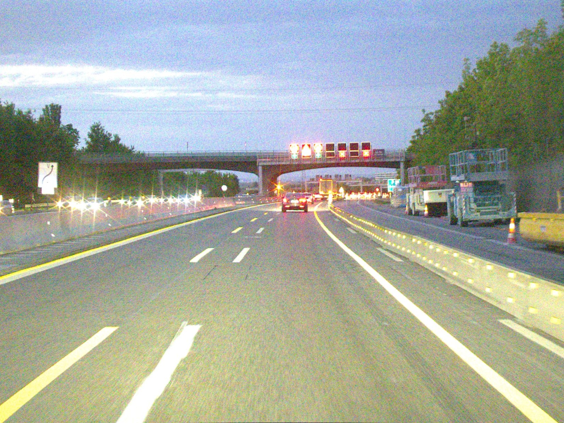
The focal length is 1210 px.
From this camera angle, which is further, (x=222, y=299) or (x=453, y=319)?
(x=222, y=299)

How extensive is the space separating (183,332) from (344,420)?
4999 mm

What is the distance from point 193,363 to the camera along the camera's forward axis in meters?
10.4

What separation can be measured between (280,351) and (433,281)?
8742mm

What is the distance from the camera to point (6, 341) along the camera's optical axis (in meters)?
11.9

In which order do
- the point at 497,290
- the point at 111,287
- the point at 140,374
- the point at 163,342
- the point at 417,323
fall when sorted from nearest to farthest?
the point at 140,374
the point at 163,342
the point at 417,323
the point at 497,290
the point at 111,287

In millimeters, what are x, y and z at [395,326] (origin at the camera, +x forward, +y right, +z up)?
(13300, 1246, -1263)

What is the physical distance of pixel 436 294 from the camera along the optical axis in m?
17.4

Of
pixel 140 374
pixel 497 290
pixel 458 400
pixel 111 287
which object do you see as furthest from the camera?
pixel 111 287

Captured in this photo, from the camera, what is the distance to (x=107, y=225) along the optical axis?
132 ft

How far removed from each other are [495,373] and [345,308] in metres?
5.36

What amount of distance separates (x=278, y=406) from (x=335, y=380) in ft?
4.00

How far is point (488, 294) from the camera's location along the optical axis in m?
16.7

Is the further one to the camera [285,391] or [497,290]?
[497,290]

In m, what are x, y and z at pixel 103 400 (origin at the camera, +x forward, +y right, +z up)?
(8.62, -1.27, -1.34)

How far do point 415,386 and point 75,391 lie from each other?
8.58 feet

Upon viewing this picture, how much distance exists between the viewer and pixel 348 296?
55.8ft

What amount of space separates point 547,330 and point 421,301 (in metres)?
3.36

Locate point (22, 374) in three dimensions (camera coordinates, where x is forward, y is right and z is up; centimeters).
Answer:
(981, -210, -132)

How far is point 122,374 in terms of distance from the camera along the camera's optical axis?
979 centimetres

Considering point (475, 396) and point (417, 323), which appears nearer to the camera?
point (475, 396)

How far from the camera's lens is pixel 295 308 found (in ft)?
50.3

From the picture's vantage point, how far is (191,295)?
1711 cm
